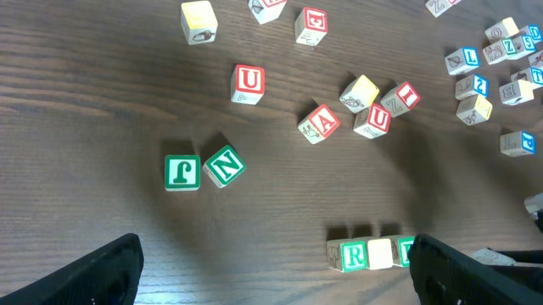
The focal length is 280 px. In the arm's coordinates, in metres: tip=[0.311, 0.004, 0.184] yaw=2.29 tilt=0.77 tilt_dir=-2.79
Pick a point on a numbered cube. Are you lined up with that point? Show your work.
Numbered cube: pixel (183, 165)
Going straight down, the gripper lands at: (208, 231)
Offset right in the image ≈ -0.029 m
Offset up in the image ≈ 0.059 m
Image right, in the arm's axes = (cos(yaw), sin(yaw)) = (cos(2.29), sin(2.29)) = (-0.659, 0.752)
Image up, in the arm's axes = (-sin(yaw), cos(yaw)) = (-0.752, -0.659)
Move = offset right × image right + offset up × image up = -0.029 × (-0.659, 0.752) + 0.059 × (-0.752, -0.659) = (-0.025, -0.061) m
Target = tip + move = (0.311, 0.004) + (-0.025, -0.061) = (0.286, -0.057) m
Length of the move = √((-0.025)² + (-0.061)²) = 0.066 m
Lined up (within 0.02 m)? 0.066 ≥ 0.02, so no
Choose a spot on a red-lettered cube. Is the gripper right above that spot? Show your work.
Red-lettered cube: pixel (248, 84)
Going straight down, the gripper lands at: (208, 231)
Offset right in the image ≈ 0.026 m
Offset up in the image ≈ 0.147 m
Image right, in the arm's axes = (cos(yaw), sin(yaw)) = (cos(2.29), sin(2.29)) = (-0.659, 0.752)
Image up, in the arm's axes = (-sin(yaw), cos(yaw)) = (-0.752, -0.659)
Move = offset right × image right + offset up × image up = 0.026 × (-0.659, 0.752) + 0.147 × (-0.752, -0.659) = (-0.128, -0.077) m
Target = tip + move = (0.311, 0.004) + (-0.128, -0.077) = (0.183, -0.073) m
Length of the move = √((-0.128)² + (-0.077)²) = 0.149 m
Lined up (within 0.02 m)? 0.149 ≥ 0.02, so no
